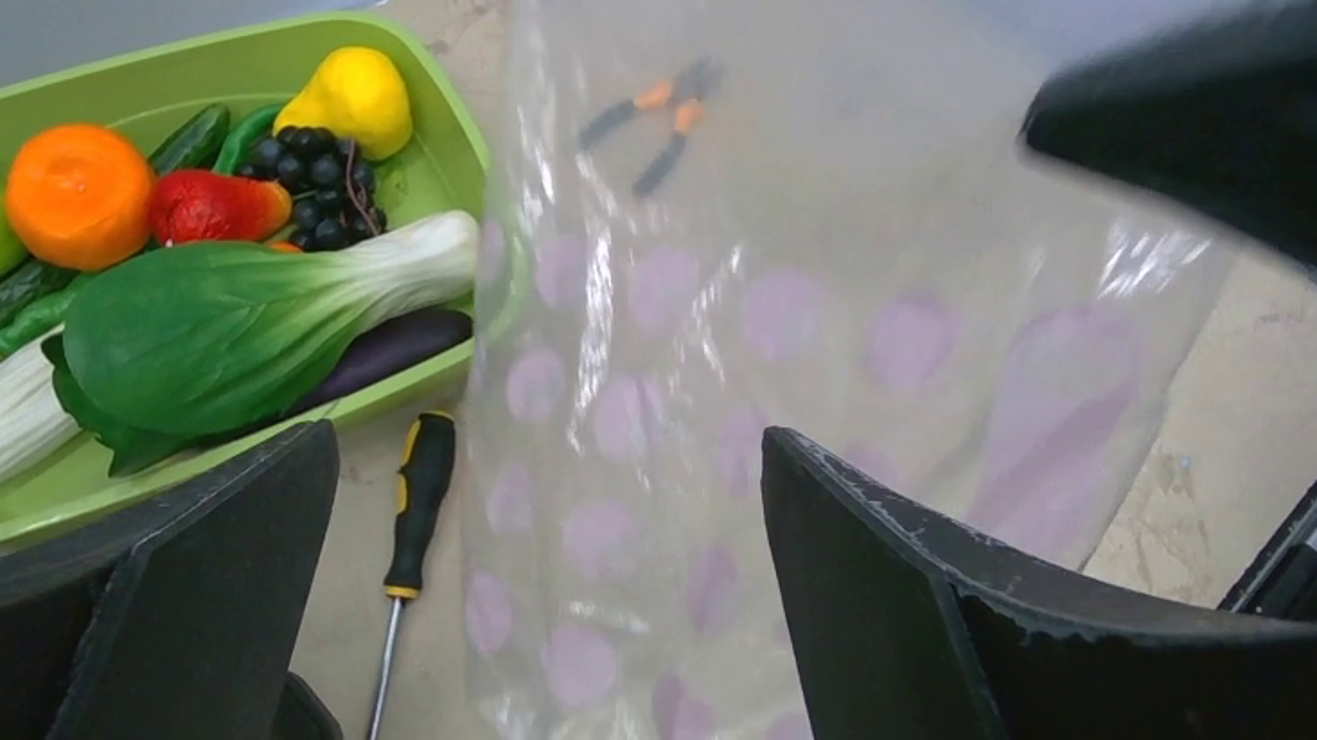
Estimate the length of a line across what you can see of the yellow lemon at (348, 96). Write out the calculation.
Physical size ≈ 6.6 cm
Opposite edges: (309, 83), (410, 117)
Size in the image = sqrt((410 - 309)^2 + (117 - 83)^2) = 107 px
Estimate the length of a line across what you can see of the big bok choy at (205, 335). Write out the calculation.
Physical size ≈ 22.8 cm
Opposite edges: (58, 393), (477, 230)
Size in the image = sqrt((477 - 58)^2 + (393 - 230)^2) = 450 px
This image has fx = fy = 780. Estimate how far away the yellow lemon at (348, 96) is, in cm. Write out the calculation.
Distance from the camera = focal length * physical size / size in the image = 780 * 6.6 / 107 = 48.1 cm
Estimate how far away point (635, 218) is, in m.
0.55
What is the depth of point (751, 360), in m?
0.51
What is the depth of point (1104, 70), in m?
0.14
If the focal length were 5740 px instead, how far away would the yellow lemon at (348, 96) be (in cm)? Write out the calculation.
Distance from the camera = focal length * physical size / size in the image = 5740 * 6.6 / 107 = 354.1 cm
